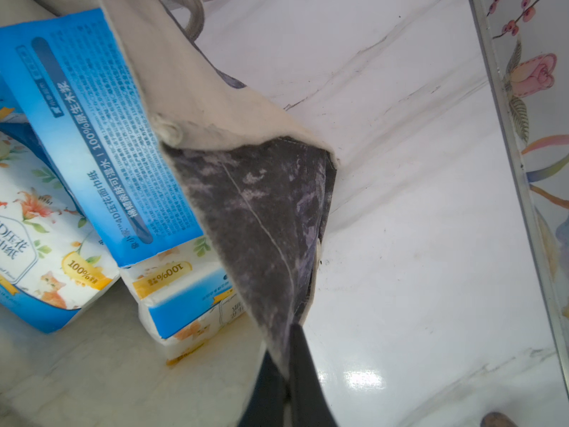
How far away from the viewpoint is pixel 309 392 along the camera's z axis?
65 millimetres

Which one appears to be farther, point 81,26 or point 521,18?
point 521,18

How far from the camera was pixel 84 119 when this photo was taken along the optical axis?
124 millimetres

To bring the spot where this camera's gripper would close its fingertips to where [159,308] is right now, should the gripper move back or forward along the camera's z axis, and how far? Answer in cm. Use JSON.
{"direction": "forward", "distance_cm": 8.1}

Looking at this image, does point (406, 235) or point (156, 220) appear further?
point (406, 235)

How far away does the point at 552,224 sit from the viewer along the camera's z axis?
1.029 feet

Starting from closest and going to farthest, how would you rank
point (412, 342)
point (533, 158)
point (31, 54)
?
point (31, 54) → point (412, 342) → point (533, 158)

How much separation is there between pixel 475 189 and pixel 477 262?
0.297 ft

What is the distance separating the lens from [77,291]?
0.601ft

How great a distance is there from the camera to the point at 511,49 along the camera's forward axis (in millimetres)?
348

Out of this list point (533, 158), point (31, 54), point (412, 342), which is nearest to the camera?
point (31, 54)

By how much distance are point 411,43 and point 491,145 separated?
0.588 feet

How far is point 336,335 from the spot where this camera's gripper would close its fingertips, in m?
0.262

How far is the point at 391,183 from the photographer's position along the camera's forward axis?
1.097 ft

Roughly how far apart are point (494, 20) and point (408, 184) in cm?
30.2

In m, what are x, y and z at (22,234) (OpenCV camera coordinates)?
(-0.182, 0.013, 0.167)

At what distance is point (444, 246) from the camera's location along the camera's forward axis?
31.7 centimetres

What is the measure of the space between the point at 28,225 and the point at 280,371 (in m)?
0.205

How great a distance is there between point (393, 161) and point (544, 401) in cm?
31.7

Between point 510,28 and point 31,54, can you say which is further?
point 510,28

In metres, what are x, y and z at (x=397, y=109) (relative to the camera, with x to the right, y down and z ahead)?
(0.166, -0.142, 0.343)

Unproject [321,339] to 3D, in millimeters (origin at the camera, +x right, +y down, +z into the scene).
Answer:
(51, 159, 330)

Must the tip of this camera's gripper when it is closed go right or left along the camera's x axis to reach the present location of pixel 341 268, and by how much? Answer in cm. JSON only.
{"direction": "right", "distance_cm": 7.8}

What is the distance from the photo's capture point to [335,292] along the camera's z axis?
0.333m

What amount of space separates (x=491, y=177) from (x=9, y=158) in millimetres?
495

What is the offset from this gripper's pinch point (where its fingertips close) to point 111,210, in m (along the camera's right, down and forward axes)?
(-0.104, -0.049, 0.045)

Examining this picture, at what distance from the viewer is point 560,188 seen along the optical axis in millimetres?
307
